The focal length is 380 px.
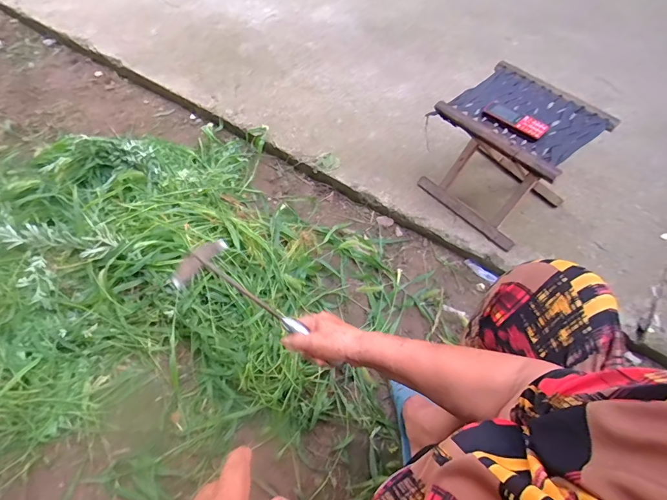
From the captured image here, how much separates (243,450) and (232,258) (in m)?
0.591

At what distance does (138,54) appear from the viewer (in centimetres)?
138.2

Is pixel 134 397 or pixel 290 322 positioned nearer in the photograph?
pixel 290 322

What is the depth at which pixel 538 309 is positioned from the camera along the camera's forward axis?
44.6cm

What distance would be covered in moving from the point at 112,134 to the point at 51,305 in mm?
647

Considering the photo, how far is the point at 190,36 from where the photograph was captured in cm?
151.5

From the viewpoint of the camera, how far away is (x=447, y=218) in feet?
3.208

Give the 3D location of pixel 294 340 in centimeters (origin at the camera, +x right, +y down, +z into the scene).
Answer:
(-5.4, 12.5, 52.7)

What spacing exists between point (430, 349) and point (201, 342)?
1.636ft

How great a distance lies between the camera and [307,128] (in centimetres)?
117.4

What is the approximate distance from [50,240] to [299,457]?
2.255 ft

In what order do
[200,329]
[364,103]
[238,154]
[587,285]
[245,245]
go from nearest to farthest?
[587,285] < [200,329] < [245,245] < [238,154] < [364,103]

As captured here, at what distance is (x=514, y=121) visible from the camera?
0.802 meters

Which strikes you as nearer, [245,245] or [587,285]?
[587,285]

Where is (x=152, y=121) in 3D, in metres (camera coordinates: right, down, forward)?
(-0.594, -0.423, 1.256)

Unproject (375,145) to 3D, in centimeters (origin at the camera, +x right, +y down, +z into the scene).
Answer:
(12.5, -31.2, 114.6)

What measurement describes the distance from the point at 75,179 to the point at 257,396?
0.751 meters

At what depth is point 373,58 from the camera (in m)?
1.432

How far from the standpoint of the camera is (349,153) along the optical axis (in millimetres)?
1125

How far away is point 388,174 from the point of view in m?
1.064

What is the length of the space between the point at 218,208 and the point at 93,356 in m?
0.418

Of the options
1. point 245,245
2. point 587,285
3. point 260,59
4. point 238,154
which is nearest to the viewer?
point 587,285
